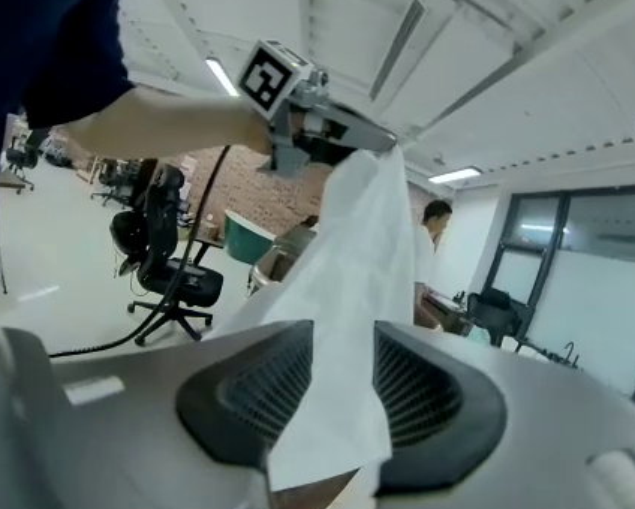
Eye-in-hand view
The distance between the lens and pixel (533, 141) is 1.73 m.
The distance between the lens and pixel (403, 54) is 1.21 m.
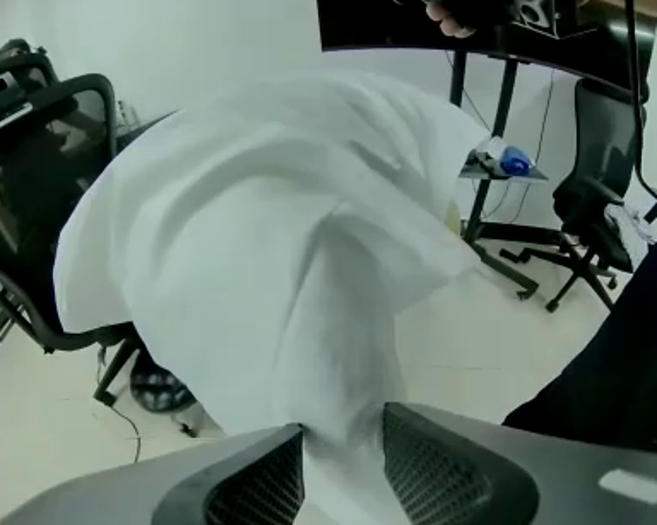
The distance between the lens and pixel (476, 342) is 0.96 m.
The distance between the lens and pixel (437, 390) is 0.84 m.
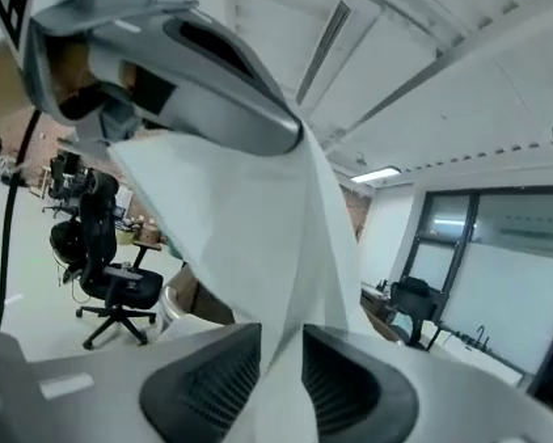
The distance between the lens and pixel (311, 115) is 2.27 m.
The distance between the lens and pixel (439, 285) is 2.40 m.
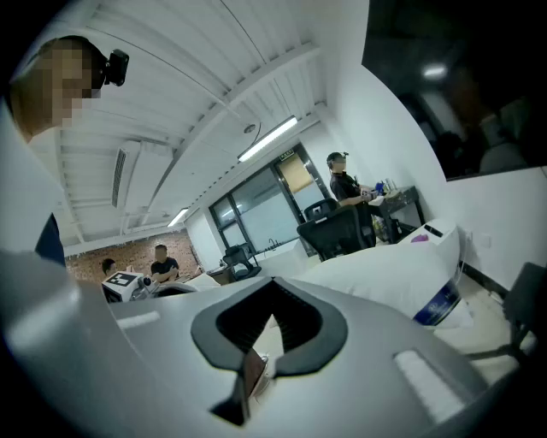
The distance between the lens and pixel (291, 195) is 3.21 m.
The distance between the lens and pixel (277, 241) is 3.46 m.
